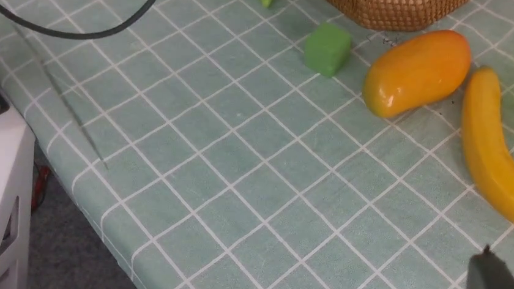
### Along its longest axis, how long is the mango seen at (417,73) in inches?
about 4.4 inches

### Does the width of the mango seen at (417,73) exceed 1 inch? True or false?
true

